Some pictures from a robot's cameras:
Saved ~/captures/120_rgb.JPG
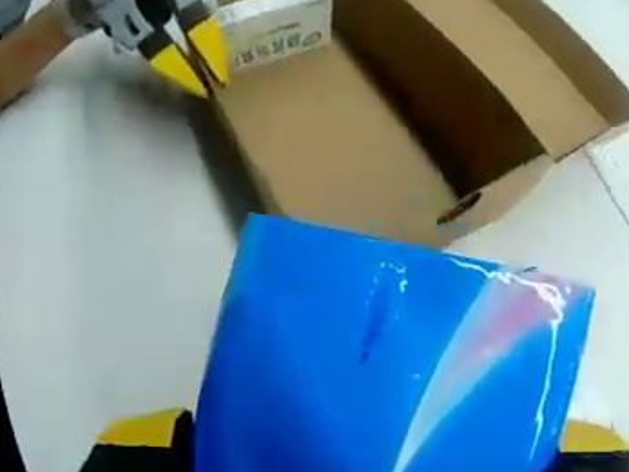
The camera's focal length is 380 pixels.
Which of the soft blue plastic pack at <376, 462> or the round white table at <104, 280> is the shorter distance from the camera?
The soft blue plastic pack
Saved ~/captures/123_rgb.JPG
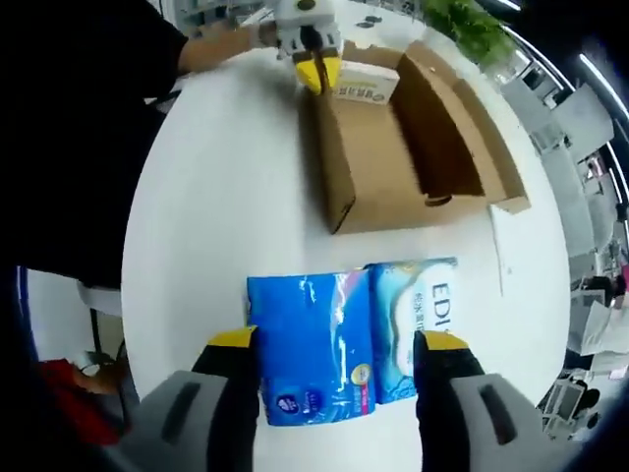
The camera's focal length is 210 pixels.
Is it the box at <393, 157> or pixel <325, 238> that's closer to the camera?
Pixel <325, 238>
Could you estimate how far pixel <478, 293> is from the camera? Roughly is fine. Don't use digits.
Two hundred fifty millimetres
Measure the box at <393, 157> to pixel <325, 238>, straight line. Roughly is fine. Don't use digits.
One hundred fifty-two millimetres
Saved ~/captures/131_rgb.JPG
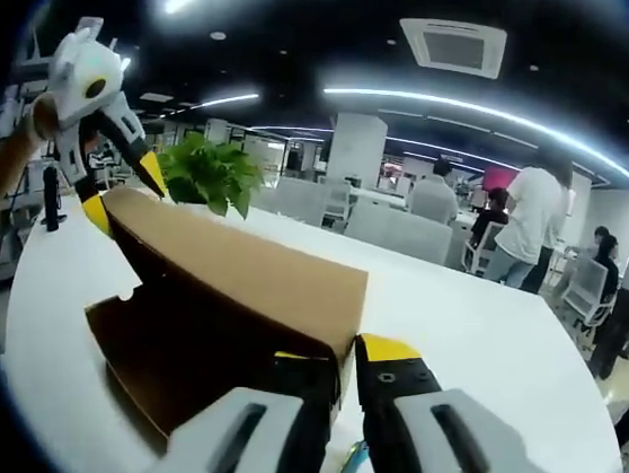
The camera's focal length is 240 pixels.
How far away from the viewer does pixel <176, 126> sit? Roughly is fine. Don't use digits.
Five thousand one hundred two millimetres
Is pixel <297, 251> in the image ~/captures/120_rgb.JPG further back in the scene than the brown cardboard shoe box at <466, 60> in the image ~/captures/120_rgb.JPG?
No
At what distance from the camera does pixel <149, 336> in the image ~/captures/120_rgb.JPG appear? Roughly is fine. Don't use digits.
Two hundred forty-eight millimetres
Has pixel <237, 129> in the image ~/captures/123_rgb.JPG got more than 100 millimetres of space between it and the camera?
Yes
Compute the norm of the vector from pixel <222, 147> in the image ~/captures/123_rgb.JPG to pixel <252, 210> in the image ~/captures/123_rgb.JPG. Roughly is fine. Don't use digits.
One hundred ten millimetres
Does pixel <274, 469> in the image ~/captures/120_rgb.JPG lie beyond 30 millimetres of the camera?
Yes
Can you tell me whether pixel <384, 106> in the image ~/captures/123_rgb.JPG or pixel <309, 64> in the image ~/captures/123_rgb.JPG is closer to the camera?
Pixel <309, 64> in the image ~/captures/123_rgb.JPG
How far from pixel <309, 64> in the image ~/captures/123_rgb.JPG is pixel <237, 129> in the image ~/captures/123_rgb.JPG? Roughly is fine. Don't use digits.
One hundred thirty-eight millimetres
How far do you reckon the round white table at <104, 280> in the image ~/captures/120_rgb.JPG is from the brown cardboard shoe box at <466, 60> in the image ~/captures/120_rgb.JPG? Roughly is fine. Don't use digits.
Three hundred four millimetres
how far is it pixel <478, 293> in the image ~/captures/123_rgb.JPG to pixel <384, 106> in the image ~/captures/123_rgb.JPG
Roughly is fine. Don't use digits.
Three hundred forty-three millimetres
